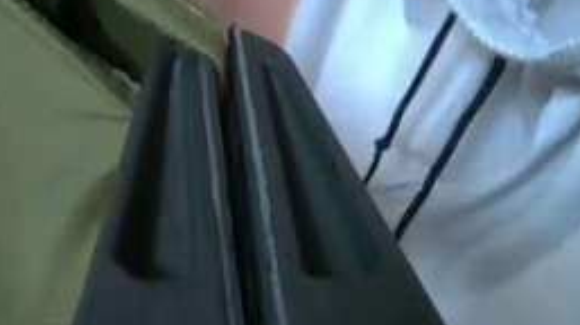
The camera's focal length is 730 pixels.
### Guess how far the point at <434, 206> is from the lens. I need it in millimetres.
417 millimetres

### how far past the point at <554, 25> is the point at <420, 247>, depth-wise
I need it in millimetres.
92 millimetres

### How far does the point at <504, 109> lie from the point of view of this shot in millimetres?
348 millimetres

